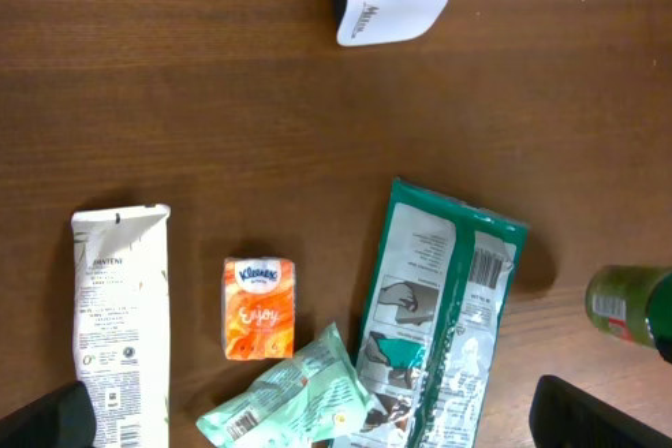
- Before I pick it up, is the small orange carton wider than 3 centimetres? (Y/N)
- Y
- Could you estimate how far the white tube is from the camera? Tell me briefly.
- Its depth is about 31.1 centimetres.
